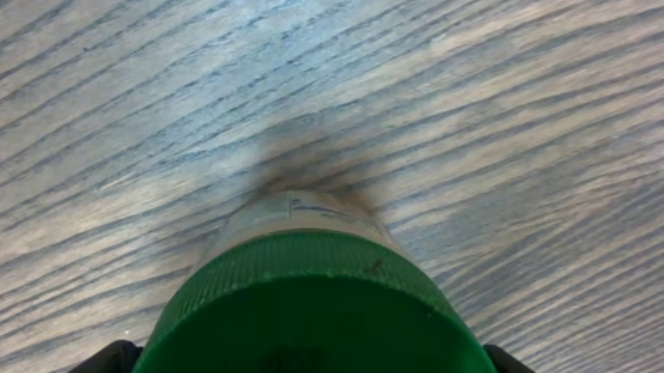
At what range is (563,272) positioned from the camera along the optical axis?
6.39 inches

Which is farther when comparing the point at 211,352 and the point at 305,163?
the point at 305,163

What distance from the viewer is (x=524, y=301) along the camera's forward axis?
0.532 ft

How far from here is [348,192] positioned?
15.3 centimetres

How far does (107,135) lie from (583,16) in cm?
15.9

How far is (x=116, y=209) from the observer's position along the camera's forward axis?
0.147m

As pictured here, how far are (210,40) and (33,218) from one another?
0.274ft

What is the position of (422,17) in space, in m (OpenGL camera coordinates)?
(0.029, 0.054, -0.150)

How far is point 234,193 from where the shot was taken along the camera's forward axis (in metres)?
0.150

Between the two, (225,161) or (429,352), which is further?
(225,161)

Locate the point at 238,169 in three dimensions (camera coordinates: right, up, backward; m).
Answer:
(-0.031, 0.005, -0.149)

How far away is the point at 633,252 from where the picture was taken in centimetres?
16.4

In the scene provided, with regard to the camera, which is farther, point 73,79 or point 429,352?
point 73,79

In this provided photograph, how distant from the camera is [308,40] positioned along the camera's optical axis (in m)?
0.147

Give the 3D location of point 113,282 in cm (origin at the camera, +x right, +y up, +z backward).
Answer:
(-7.5, -3.3, -15.0)

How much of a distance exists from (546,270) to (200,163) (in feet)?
0.406

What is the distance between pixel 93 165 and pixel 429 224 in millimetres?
113

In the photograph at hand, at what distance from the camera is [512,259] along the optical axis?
160 mm

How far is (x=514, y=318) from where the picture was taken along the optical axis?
0.163m

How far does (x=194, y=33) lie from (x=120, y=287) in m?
0.088

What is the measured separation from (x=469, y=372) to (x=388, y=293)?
0.019 metres
